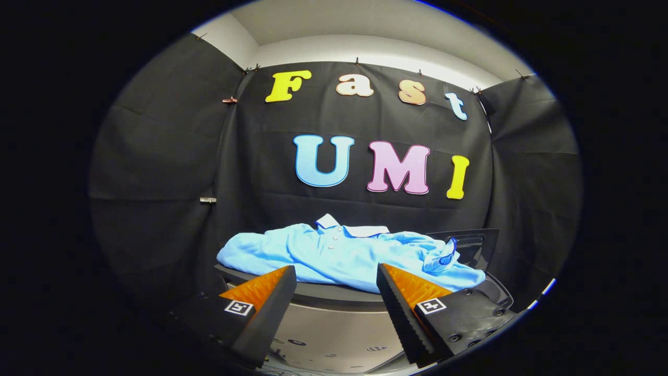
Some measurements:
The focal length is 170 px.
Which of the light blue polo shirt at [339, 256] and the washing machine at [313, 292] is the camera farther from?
The light blue polo shirt is the more distant one.
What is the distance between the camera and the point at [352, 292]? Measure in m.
Around 0.189 m.
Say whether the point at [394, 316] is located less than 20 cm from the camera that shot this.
Yes
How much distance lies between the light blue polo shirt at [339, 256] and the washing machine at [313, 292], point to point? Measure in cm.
Just about 8.9 cm.
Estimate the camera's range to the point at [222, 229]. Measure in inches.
35.8 in from the camera.
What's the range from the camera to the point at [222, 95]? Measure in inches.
About 29.5 in from the camera.
